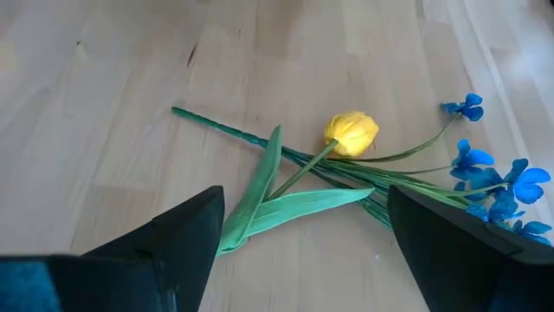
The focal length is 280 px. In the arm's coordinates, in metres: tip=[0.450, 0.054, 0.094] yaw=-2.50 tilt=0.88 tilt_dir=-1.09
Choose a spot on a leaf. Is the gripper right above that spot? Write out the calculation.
Leaf: at (239, 220)
Going straight down, the gripper lands at: (266, 246)
Offset right in the image ≈ -0.020 m
Offset up in the image ≈ 0.011 m
Image right, in the arm's axes = (cos(yaw), sin(yaw)) = (cos(-2.50), sin(-2.50)) = (-0.801, -0.598)
Image up, in the arm's axes = (-sin(yaw), cos(yaw)) = (0.598, -0.801)
Move = offset right × image right + offset up × image up = -0.020 × (-0.801, -0.598) + 0.011 × (0.598, -0.801) = (0.023, 0.003) m
Target = tip + move = (0.450, 0.054) + (0.023, 0.003) = (0.473, 0.057) m
Distance to move = √(0.023² + 0.003²) = 0.023 m
Lined up (within 0.02 m)? 0.023 ≥ 0.02, so no
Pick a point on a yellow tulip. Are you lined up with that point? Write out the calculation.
Yellow tulip: at (352, 128)
Going straight down, the gripper lands at: (266, 246)
Offset right in the image ≈ 0.056 m
Offset up in the image ≈ 0.080 m
Image right, in the arm's axes = (cos(yaw), sin(yaw)) = (cos(-2.50), sin(-2.50)) = (-0.801, -0.598)
Image up, in the arm's axes = (-sin(yaw), cos(yaw)) = (0.598, -0.801)
Move = offset right × image right + offset up × image up = 0.056 × (-0.801, -0.598) + 0.080 × (0.598, -0.801) = (0.003, -0.098) m
Target = tip + move = (0.450, 0.054) + (0.003, -0.098) = (0.453, -0.044) m
Distance to move = √(0.003² + (-0.098)²) = 0.098 m
Lined up (within 0.02 m)? 0.098 ≥ 0.02, so no
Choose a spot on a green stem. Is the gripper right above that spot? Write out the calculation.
Green stem: at (295, 178)
Going straight down, the gripper lands at: (266, 246)
Offset right in the image ≈ 0.015 m
Offset up in the image ≈ 0.042 m
Image right, in the arm's axes = (cos(yaw), sin(yaw)) = (cos(-2.50), sin(-2.50)) = (-0.801, -0.598)
Image up, in the arm's axes = (-sin(yaw), cos(yaw)) = (0.598, -0.801)
Move = offset right × image right + offset up × image up = 0.015 × (-0.801, -0.598) + 0.042 × (0.598, -0.801) = (0.013, -0.043) m
Target = tip + move = (0.450, 0.054) + (0.013, -0.043) = (0.463, 0.011) m
Distance to move = √(0.013² + (-0.043)²) = 0.045 m
Lined up (within 0.02 m)? 0.045 ≥ 0.02, so no
